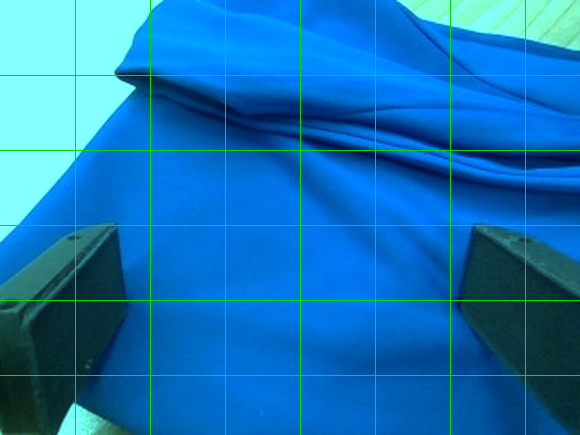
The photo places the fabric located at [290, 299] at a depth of 8.8cm.
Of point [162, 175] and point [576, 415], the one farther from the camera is point [162, 175].
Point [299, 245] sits 9.5cm from the camera.
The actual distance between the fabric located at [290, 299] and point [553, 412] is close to 5.0cm.
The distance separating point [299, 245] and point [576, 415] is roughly 5.7cm.
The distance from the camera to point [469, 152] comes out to 10.9cm.
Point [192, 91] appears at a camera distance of 10.8cm.
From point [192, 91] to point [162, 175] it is 2.7cm.
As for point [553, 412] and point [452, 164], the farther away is point [452, 164].
